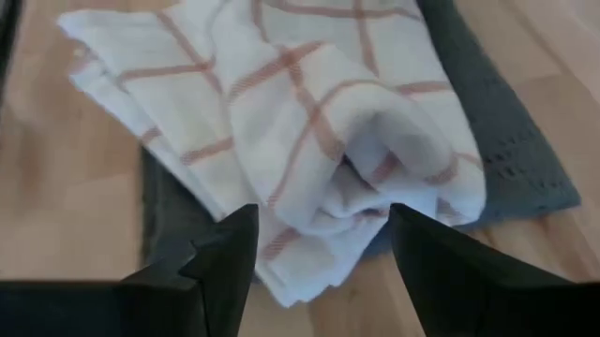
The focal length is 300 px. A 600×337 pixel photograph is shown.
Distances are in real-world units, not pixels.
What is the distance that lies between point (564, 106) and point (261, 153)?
0.209m

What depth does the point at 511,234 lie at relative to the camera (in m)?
0.166

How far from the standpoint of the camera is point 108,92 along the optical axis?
15.4cm

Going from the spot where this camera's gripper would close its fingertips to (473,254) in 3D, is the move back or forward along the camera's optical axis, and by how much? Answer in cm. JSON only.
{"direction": "back", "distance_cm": 4.0}

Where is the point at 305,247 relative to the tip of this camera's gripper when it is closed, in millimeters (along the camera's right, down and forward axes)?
(-8, 17, 28)

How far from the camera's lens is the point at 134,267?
0.555 feet

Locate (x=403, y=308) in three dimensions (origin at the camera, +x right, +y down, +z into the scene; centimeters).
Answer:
(5.3, 7.0, 15.4)

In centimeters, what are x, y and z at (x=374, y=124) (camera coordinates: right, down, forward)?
(2.9, -1.8, 11.7)

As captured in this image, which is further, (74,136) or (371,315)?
(74,136)

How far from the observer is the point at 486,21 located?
0.789 feet

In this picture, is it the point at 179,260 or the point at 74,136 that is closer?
the point at 179,260

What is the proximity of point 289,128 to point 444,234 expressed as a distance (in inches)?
2.93

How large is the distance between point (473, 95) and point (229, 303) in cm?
18.2

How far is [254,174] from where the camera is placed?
0.427 ft

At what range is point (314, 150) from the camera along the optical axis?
11.8 centimetres

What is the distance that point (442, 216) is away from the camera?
0.442ft

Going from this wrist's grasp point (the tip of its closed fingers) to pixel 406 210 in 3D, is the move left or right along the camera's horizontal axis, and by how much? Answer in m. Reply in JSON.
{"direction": "right", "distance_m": 0.024}

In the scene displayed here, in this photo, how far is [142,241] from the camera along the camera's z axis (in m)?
0.176

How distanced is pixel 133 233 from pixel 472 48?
24.4 centimetres

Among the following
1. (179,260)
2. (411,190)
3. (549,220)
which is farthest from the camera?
(549,220)

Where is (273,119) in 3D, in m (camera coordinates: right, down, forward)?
(-0.012, -0.023, 0.136)

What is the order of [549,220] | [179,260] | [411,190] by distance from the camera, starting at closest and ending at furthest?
[179,260] < [411,190] < [549,220]

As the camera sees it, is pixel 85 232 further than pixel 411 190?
Yes

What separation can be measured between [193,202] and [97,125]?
0.104 metres

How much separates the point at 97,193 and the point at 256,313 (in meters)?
0.126

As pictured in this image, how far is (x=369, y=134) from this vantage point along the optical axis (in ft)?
0.398

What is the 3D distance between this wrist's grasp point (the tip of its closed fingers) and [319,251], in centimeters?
3.4
